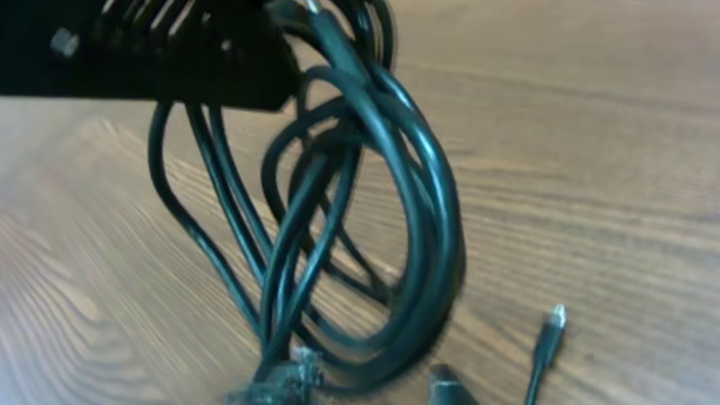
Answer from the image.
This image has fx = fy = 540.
Query: Using depth, how far is point (102, 221) from point (146, 110)?
A: 110 mm
B: 233 mm
Result: B
Query: Using depth, how far is point (32, 226) from point (651, 334)?
A: 676 mm
B: 351 mm
C: 182 mm
Result: A
Query: Using depth, how far is point (574, 261) from point (110, 206)?
A: 315 mm
B: 196 mm
C: 507 mm
Result: C
